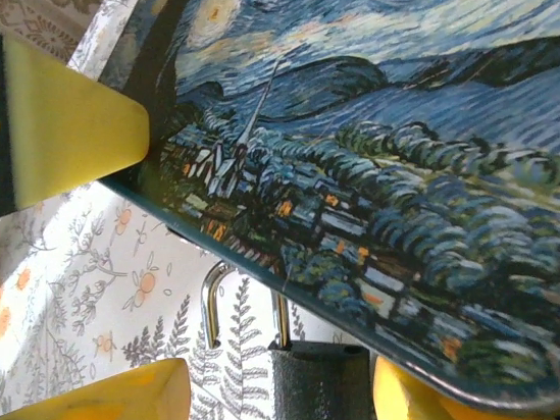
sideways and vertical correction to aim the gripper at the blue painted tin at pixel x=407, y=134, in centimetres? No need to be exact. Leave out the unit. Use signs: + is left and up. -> -2, 6
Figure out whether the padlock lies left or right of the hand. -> right
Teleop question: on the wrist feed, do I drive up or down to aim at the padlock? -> down
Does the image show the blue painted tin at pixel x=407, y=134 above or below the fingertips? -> above
